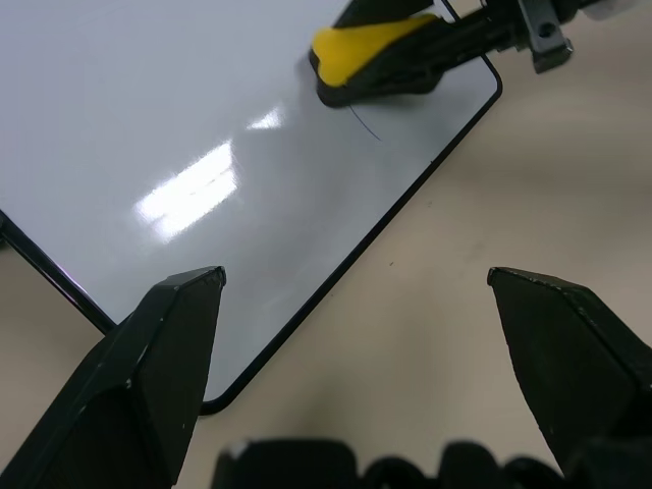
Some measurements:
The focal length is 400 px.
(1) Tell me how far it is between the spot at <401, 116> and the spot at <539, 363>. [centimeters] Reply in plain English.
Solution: Approximately 16.8 centimetres.
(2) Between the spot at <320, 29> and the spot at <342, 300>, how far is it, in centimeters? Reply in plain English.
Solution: Around 14.2 centimetres, point to point.
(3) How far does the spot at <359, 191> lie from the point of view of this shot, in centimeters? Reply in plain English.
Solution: Estimated at 20.1 centimetres.
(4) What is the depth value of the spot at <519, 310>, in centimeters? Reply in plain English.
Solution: Looks like 9.0 centimetres.
